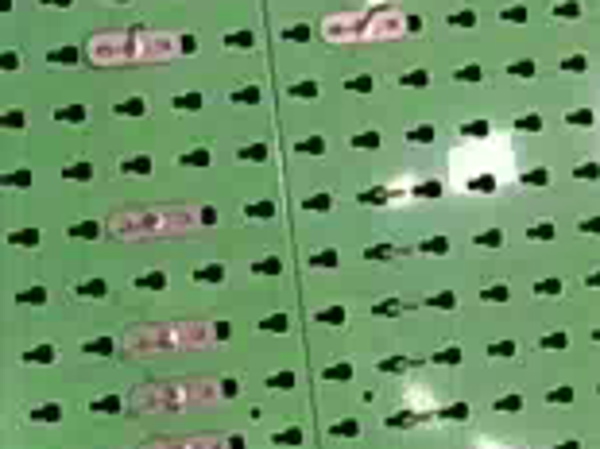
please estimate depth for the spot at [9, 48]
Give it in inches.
Approximately 28.5 in.
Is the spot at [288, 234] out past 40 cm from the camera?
yes
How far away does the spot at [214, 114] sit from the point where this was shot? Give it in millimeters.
Close to 732 mm.
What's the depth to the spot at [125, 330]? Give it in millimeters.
723 mm.
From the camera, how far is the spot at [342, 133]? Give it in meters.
0.737 m.
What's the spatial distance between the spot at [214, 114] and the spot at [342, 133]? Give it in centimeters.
Roughly 11.2 cm in a straight line.
